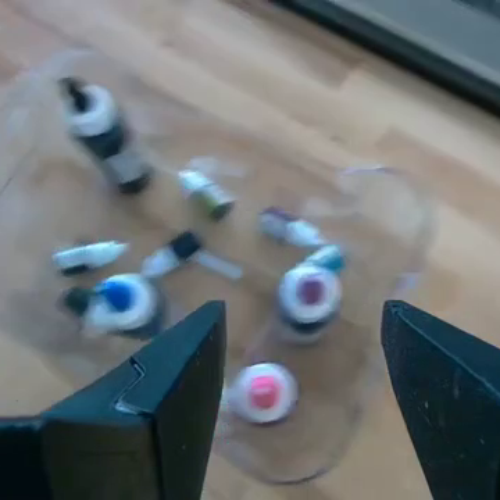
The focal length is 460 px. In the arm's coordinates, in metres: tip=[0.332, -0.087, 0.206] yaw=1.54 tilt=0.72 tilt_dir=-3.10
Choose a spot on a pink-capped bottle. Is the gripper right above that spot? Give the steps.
Pink-capped bottle: at (263, 393)
Where the gripper would land: (308, 385)
Offset right in the image ~ -0.023 m
Offset up in the image ~ -0.011 m
Image right, in the arm's axes = (cos(yaw), sin(yaw)) = (cos(1.54), sin(1.54)) = (0.031, 1.000)
Image up, in the arm's axes = (-sin(yaw), cos(yaw)) = (-1.000, 0.031)
Move = offset right * image right + offset up * image up = -0.023 * (0.031, 1.000) + (-0.011) * (-1.000, 0.031) = (0.010, -0.023) m
Goal = tip + move = (0.332, -0.087) + (0.010, -0.023) = (0.342, -0.110) m
Length of the move = sqrt(0.010**2 + (-0.023)**2) = 0.025 m
Lined up (within 0.02 m)? 0.025 >= 0.02, so no
